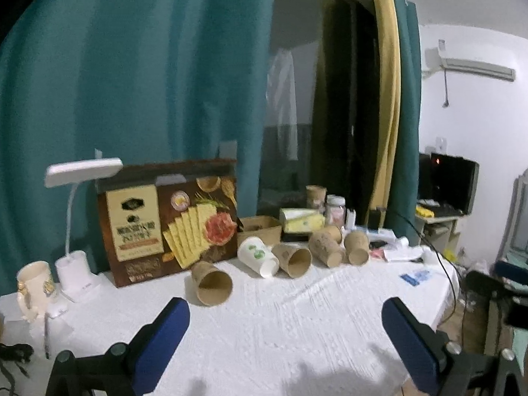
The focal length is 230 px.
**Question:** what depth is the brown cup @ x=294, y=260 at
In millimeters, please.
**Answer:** 540 millimeters.

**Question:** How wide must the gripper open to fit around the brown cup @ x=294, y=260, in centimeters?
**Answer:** 8 centimeters.

